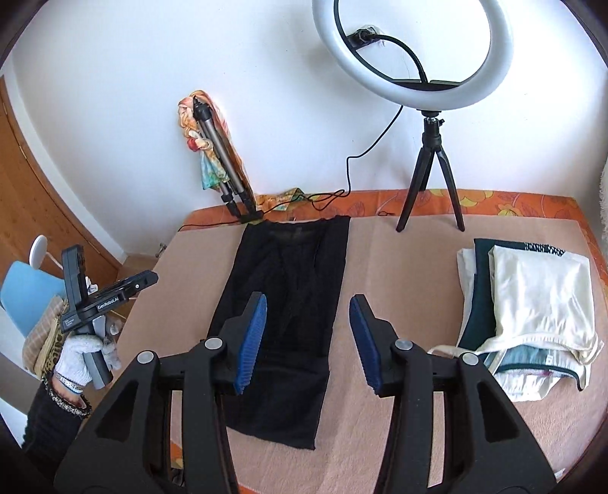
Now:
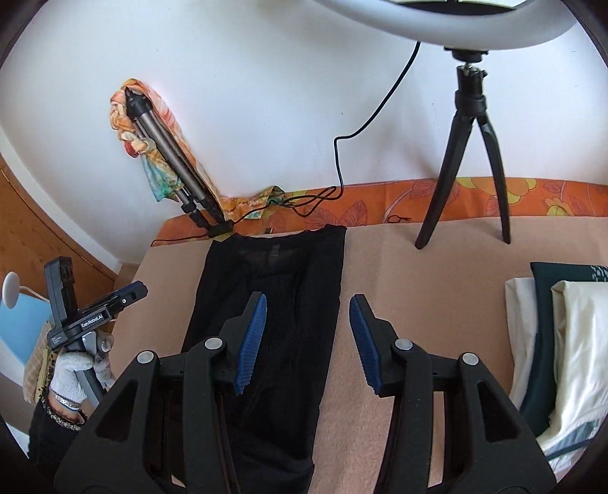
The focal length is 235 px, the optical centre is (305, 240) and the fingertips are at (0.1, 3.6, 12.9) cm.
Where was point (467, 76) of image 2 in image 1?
[429, 124]
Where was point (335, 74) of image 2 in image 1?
[351, 115]
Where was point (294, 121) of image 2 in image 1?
[320, 143]
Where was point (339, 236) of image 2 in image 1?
[345, 223]
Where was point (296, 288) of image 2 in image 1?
[315, 254]
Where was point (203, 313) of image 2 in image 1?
[238, 278]
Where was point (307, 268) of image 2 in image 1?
[323, 240]
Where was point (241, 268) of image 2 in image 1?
[271, 243]
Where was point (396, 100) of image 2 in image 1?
[389, 134]
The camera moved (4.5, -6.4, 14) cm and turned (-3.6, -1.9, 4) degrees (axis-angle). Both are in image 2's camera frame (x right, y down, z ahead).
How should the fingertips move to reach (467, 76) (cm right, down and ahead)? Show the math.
Match in image 1: (429, 124)
Lens distortion: too large to triangulate
Estimated depth ≈ 12.5 cm
Right of the camera ≈ 13.7 cm
Down from the camera ≈ -13.9 cm
Offset = (right, down, depth) - fingertips = (13.7, -13.9, 12.5) - (0.1, 3.6, 12.9) = (13.6, -17.5, -0.4) cm
Would the fingertips close on that exact spot? no
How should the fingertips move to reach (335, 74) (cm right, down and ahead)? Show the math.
Match in image 1: (351, 115)
Lens distortion: too large to triangulate
Estimated depth ≈ 23.2 cm
Right of the camera ≈ 3.6 cm
Down from the camera ≈ -20.1 cm
Offset = (right, down, depth) - fingertips = (3.6, -20.1, 23.2) - (0.1, 3.6, 12.9) = (3.5, -23.7, 10.3) cm
Would the fingertips close on that exact spot? no
